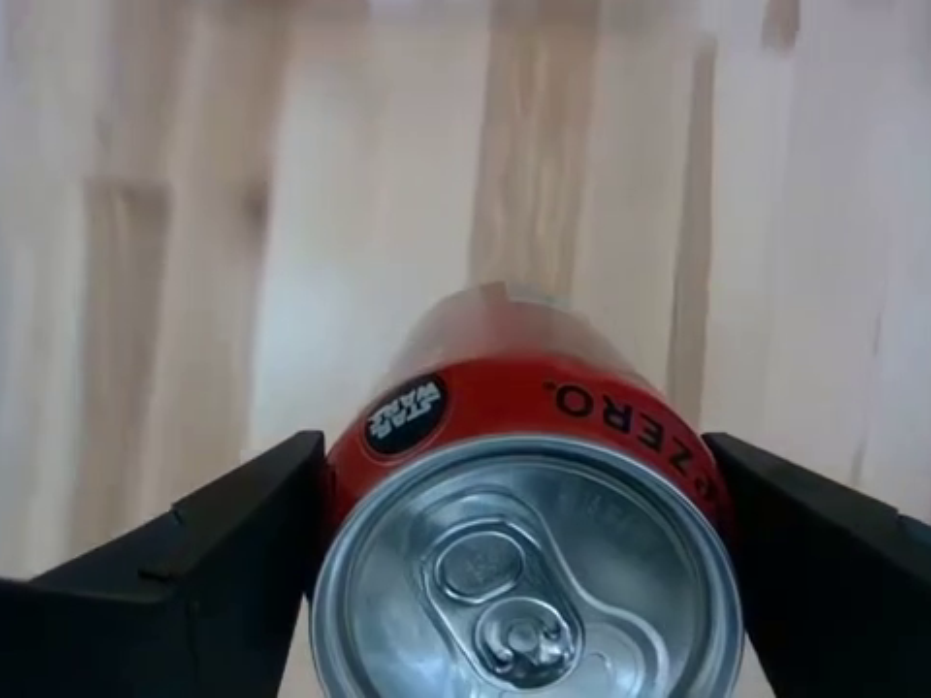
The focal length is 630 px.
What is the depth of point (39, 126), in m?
0.275
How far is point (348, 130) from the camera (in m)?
0.274
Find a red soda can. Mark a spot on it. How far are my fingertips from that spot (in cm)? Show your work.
Where the fingertips would meet: at (512, 464), depth ≈ 11.0 cm
Red soda can: at (526, 446), depth ≈ 7.6 cm
Forward = object depth - fingertip depth = 7.6 - 11.0 = -3.4 cm
Right of the fingertips ≈ -0.1 cm
Down from the fingertips ≈ -0.8 cm
Straight-line distance = √(forward² + right² + down²) = √((-3.4)² + (-0.1)² + (-0.8)²) = 3.5 cm
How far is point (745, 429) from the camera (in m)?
0.271
